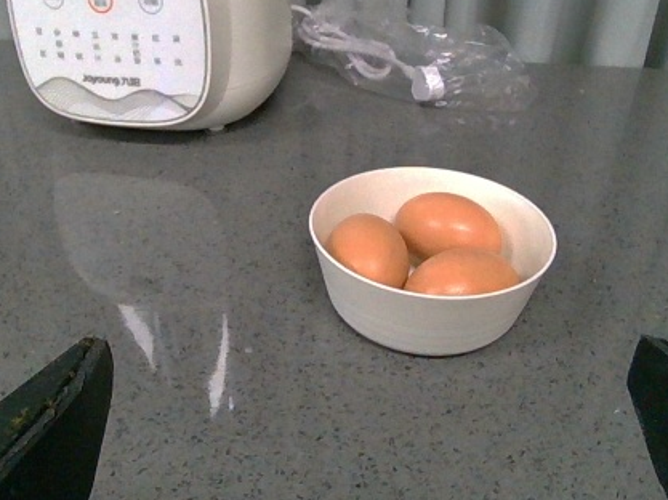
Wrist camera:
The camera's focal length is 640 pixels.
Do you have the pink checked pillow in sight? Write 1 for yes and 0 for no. 0
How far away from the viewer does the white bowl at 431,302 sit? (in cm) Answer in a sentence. The white bowl at 431,302 is at a depth of 27.2 cm.
